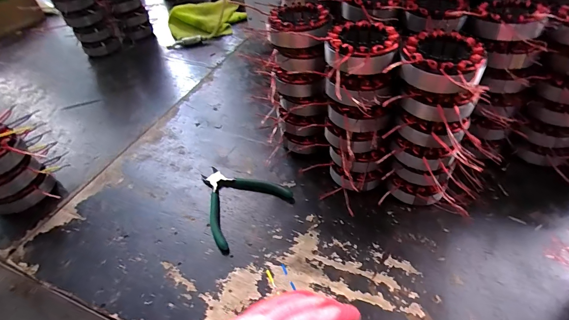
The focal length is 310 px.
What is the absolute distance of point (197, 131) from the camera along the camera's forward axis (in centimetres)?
60.5

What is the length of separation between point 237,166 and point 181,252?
17.1 cm

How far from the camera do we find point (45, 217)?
0.487 m

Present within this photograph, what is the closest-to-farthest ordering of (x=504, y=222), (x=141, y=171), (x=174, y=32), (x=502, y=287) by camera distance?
(x=502, y=287), (x=504, y=222), (x=141, y=171), (x=174, y=32)

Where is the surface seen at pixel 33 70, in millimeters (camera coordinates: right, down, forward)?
(-618, -220, 805)

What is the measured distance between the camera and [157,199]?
0.499m

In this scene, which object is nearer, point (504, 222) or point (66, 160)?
point (504, 222)

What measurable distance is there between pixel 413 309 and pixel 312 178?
0.234m

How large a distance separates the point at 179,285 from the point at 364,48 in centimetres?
36.1

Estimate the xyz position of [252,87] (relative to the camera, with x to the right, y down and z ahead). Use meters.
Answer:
(-0.071, -0.162, 0.705)

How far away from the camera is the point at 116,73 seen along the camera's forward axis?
76.7 cm

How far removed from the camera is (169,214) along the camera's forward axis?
48.0 centimetres

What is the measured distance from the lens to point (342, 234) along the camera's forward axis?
0.439 metres

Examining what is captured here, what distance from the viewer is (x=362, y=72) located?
364mm

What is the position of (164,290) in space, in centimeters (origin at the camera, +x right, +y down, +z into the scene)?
(-14.8, 16.1, 39.3)

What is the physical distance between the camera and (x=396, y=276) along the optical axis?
0.391m

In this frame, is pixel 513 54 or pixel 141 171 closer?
pixel 513 54

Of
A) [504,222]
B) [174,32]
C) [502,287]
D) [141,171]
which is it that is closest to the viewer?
[502,287]

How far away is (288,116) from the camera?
505 millimetres

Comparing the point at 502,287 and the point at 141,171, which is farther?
the point at 141,171

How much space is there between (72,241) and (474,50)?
568mm

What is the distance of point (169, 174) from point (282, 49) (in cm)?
27.6

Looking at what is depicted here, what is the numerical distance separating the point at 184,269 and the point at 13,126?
0.325m
